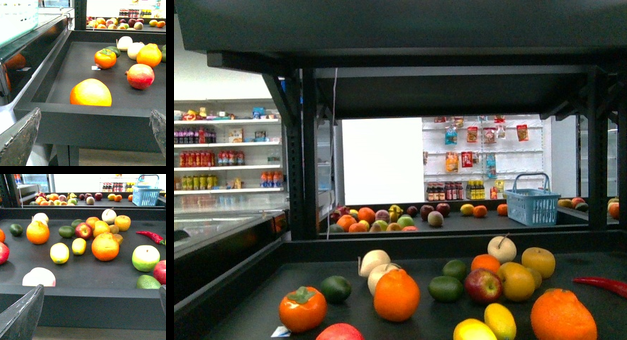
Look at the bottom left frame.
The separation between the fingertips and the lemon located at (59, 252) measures 392 millimeters.
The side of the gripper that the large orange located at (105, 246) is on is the right.
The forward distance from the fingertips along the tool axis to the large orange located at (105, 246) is 360 millimeters.
